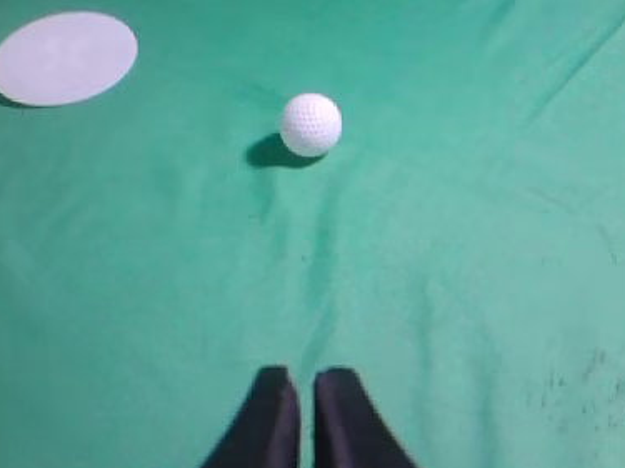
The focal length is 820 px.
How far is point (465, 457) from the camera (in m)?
0.36
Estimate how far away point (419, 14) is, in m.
0.66
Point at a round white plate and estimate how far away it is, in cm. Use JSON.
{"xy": [62, 59], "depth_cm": 67.8}
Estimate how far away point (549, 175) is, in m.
0.49
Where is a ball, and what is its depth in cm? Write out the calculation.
Location: (310, 129)
Opposite edges: (310, 94), (310, 157)
Size in pixels = 157 − 94 = 63 px
Real size ≈ 4.0 cm
Distance from the camera = focal length × real size / size in pixels = 820 × 4.0 / 63 = 52.1 cm
